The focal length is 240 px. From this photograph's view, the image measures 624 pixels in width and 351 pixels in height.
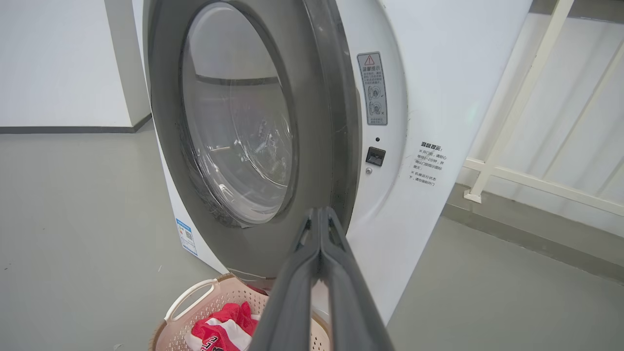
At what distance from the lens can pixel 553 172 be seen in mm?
985

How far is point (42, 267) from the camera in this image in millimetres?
651

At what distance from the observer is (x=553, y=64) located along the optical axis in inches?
34.55

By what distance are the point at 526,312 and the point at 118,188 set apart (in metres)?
1.577

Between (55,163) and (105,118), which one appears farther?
(105,118)

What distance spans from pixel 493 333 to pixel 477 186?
2.172 feet

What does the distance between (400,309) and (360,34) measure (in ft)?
2.157

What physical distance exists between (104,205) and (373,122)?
1.092 metres

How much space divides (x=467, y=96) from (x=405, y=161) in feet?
0.284

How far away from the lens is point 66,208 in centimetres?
89.4

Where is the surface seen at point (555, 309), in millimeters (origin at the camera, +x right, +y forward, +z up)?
(768, 702, -358)

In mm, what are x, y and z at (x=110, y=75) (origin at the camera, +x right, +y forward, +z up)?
(-1188, 1398, 712)

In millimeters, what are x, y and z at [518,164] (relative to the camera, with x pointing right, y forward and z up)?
(948, 1051, 138)

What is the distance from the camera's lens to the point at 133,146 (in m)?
1.471

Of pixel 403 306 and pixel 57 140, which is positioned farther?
pixel 57 140

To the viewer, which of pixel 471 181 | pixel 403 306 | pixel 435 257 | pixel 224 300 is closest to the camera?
pixel 224 300

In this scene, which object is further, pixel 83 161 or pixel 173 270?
pixel 83 161

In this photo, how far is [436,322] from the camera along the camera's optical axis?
2.075ft

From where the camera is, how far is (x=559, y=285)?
31.20 inches

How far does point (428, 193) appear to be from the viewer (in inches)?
11.14

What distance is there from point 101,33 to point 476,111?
1.820 meters

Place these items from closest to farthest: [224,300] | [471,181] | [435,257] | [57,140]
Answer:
[224,300] → [435,257] → [471,181] → [57,140]

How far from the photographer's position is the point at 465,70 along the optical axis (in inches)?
8.67
